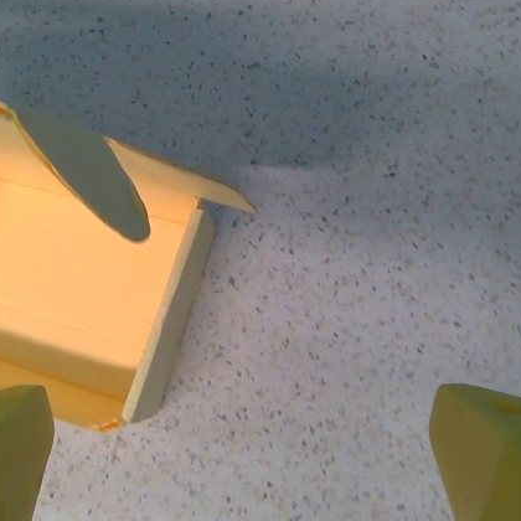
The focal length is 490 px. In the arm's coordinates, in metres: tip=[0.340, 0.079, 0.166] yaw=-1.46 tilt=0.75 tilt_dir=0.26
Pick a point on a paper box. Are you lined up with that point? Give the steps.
Paper box: at (47, 267)
Going straight down, the gripper lands at: (282, 384)
Error right in the image ≈ -0.131 m
Error up in the image ≈ 0.065 m
Image right, in the arm's axes = (cos(yaw), sin(yaw)) = (cos(-1.46), sin(-1.46)) = (0.111, -0.994)
Image up, in the arm's axes = (-sin(yaw), cos(yaw)) = (0.994, 0.111)
Move = error right * image right + error up * image up = -0.131 * (0.111, -0.994) + 0.065 * (0.994, 0.111) = (0.050, 0.137) m
Target = tip + move = (0.340, 0.079) + (0.050, 0.137) = (0.390, 0.216) m
Length of the move = sqrt(0.050^2 + 0.137^2) = 0.146 m
Lined up (within 0.02 m)? 0.146 >= 0.02, so no
